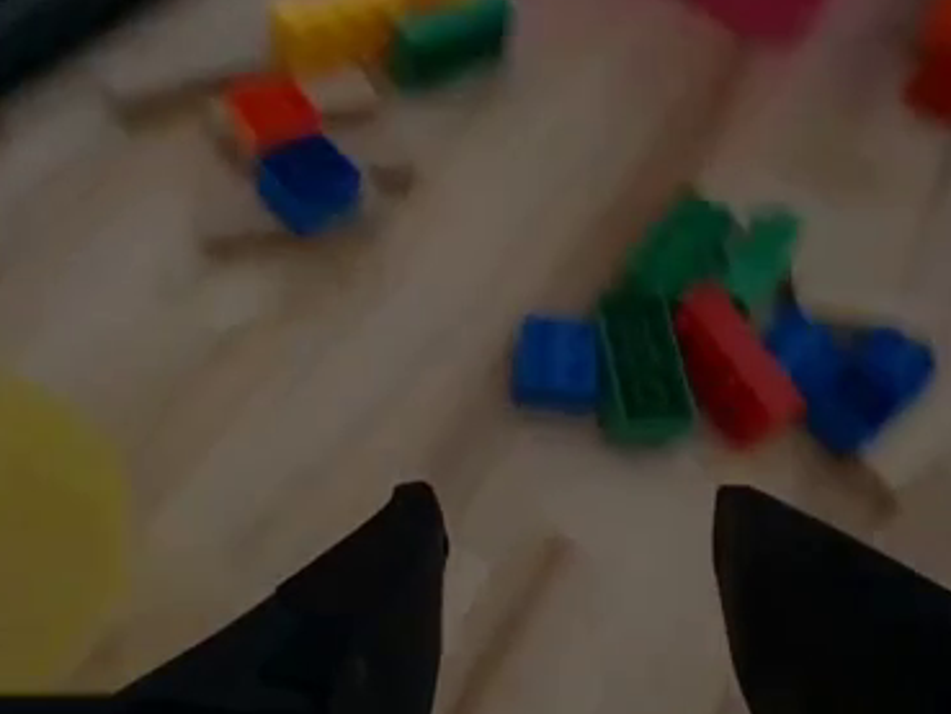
The true width of the blue studded plastic brick seen at 557,349 is 3.3 cm.
In this image, the depth of the blue studded plastic brick seen at 557,349 is roughly 33.6 cm.
